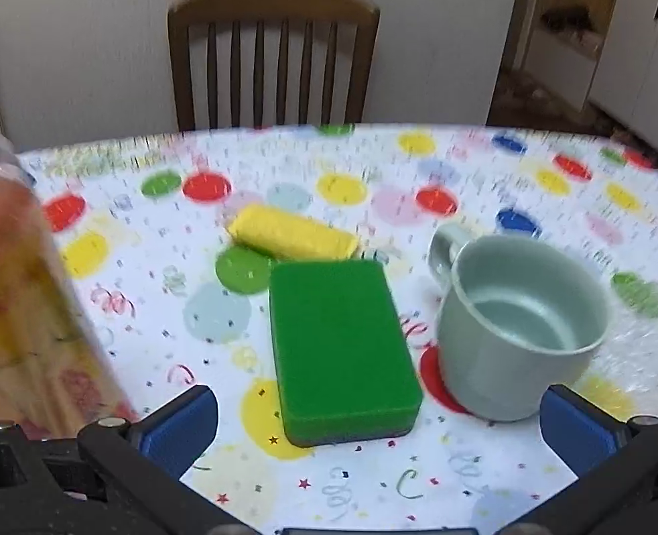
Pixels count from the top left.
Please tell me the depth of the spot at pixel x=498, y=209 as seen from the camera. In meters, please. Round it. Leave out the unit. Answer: 0.42
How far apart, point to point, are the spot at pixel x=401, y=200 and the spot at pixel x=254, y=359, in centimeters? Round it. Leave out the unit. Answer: 20
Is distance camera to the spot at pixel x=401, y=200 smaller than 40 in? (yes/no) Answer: Yes.
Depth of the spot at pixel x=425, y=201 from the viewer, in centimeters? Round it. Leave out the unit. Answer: 42
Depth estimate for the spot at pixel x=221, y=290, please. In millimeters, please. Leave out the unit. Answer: 326
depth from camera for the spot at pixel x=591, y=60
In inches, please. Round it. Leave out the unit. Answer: 89
